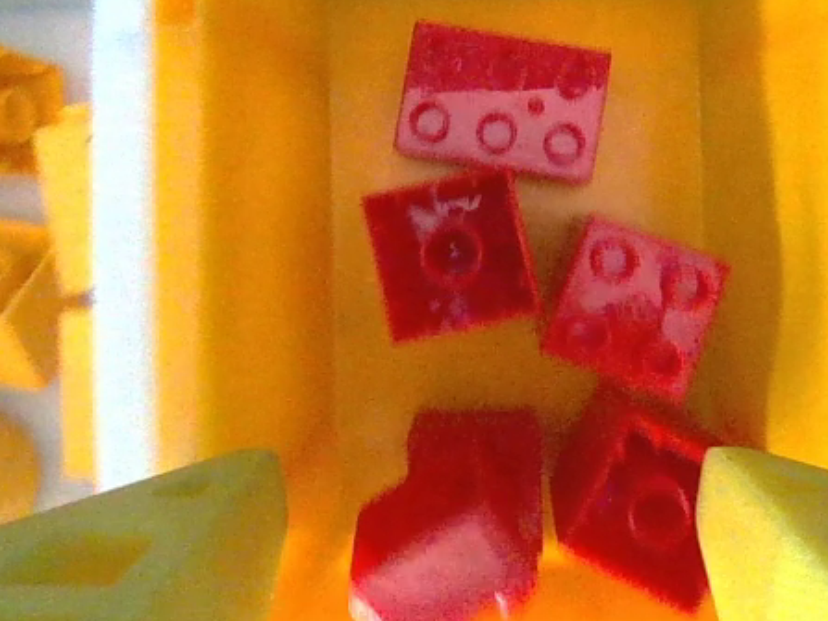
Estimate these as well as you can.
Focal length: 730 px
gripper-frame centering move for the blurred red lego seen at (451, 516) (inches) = left: 0.3, down: 1.3
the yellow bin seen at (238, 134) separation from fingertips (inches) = 3.0
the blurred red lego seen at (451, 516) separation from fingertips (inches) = 1.6
